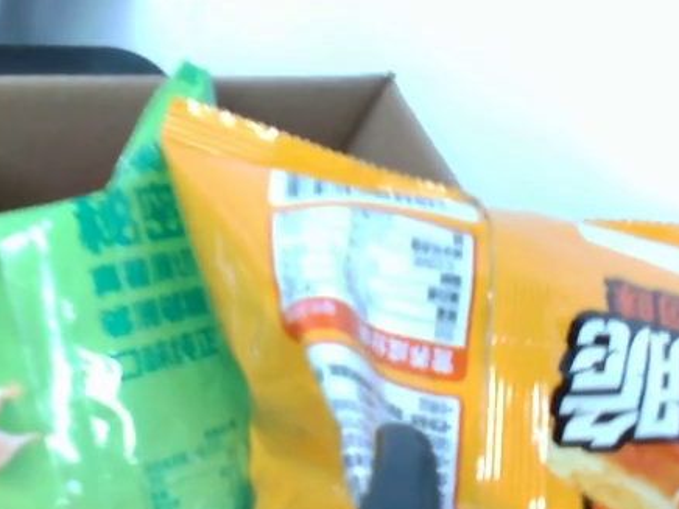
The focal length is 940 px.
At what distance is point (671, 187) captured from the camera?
32.2 cm

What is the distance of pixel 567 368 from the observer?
0.649ft

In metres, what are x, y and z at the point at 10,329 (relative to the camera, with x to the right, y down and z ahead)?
(-0.080, 0.018, 0.229)

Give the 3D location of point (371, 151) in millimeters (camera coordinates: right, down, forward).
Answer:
(14, -45, 414)

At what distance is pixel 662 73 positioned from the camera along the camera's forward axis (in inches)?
12.33

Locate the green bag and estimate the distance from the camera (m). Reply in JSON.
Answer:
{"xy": [77, 361], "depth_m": 0.231}

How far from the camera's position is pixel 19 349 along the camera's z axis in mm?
230

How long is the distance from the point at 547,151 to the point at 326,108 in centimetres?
10.4

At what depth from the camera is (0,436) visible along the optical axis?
0.23 metres

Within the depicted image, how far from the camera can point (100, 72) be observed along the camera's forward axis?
1.775 ft

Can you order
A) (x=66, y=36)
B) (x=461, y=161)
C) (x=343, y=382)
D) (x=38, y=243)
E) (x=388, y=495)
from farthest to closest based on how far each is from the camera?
(x=66, y=36) > (x=461, y=161) > (x=38, y=243) > (x=343, y=382) > (x=388, y=495)

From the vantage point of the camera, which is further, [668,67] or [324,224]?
[668,67]

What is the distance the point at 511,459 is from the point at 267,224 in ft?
0.23

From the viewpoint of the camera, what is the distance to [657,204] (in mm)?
329

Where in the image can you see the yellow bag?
(589, 394)

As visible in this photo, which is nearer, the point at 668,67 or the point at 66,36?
the point at 668,67

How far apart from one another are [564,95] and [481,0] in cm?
5.3

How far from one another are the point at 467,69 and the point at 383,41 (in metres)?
0.05

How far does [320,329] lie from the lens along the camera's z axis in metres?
0.18
